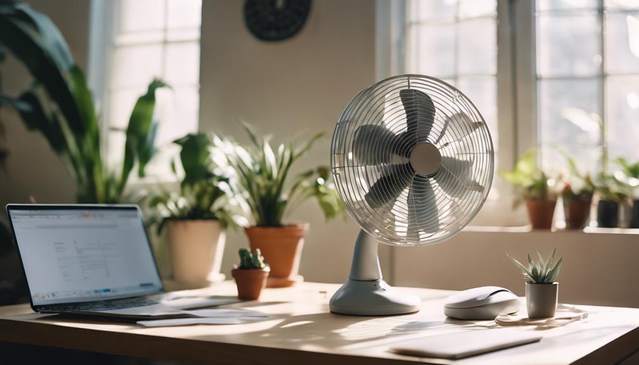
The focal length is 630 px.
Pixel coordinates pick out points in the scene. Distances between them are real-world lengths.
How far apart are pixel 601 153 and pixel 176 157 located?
1973mm

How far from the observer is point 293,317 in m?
1.41

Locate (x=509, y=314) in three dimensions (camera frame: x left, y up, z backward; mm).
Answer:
(-423, -294, -1407)

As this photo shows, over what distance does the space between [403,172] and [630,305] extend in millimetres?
1212

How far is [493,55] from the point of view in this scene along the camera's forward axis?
263 cm

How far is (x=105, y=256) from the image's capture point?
164 centimetres

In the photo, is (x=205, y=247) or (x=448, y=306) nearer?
(x=448, y=306)

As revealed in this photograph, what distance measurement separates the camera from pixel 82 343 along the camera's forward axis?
4.05 ft

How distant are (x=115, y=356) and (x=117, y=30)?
2047 mm

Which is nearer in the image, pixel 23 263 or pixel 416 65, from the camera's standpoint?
pixel 23 263

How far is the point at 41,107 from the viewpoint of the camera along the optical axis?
2959 mm

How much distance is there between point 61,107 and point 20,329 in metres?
1.71

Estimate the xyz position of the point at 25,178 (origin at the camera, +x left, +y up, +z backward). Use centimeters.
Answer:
(161, 2, -345)

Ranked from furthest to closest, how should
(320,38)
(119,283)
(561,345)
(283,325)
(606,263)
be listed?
(320,38) > (606,263) > (119,283) > (283,325) > (561,345)

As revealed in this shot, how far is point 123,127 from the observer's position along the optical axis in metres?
3.39

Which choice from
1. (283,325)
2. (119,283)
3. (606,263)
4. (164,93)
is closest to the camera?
(283,325)

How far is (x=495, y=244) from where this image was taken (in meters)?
2.36

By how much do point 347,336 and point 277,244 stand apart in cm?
93

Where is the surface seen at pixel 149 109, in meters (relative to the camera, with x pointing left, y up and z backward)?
(0.74, 0.32, -2.75)

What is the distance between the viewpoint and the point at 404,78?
4.73ft

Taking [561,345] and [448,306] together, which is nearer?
[561,345]

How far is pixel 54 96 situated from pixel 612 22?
7.75ft

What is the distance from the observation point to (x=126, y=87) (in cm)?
341
